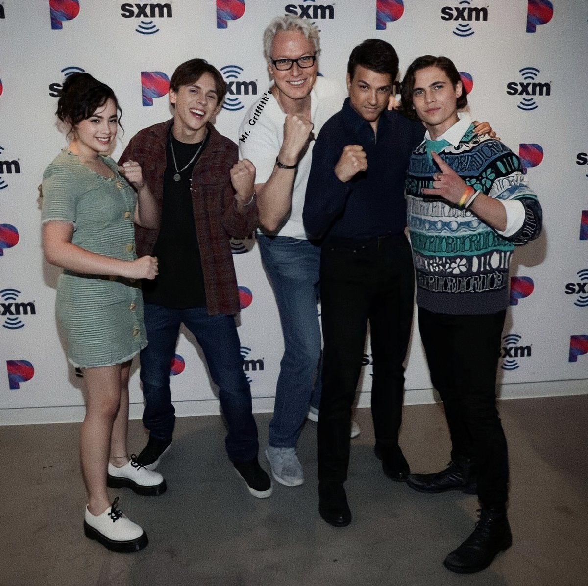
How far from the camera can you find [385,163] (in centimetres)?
233

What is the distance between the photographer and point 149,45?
10.0 ft

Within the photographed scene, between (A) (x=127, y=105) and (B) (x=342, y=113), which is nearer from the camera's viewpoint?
(B) (x=342, y=113)

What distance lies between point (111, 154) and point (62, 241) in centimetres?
129

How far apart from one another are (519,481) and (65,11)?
290 cm

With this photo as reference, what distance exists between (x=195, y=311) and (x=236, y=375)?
0.30m

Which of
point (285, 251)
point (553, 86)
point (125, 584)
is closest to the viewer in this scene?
point (125, 584)

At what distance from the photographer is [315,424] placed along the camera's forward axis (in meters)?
3.34

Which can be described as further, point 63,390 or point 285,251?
point 63,390

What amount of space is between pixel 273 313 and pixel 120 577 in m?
1.55

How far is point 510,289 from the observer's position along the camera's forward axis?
11.5 ft

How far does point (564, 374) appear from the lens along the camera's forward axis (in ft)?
12.0

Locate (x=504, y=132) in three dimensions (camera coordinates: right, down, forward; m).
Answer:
(1.08, -0.82, 3.33)

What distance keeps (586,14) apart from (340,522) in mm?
2702

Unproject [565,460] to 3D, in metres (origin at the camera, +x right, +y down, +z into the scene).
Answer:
(1.21, 0.75, 2.91)

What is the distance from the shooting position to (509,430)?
3.22 m

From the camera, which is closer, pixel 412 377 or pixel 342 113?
pixel 342 113

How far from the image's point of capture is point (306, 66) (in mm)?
2469

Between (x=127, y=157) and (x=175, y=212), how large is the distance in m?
0.29

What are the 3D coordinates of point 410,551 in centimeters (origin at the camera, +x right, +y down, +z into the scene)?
(41, 92, 231)

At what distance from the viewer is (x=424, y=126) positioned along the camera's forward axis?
236 centimetres

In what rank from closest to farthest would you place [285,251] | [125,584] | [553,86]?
1. [125,584]
2. [285,251]
3. [553,86]

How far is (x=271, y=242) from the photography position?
8.87 ft
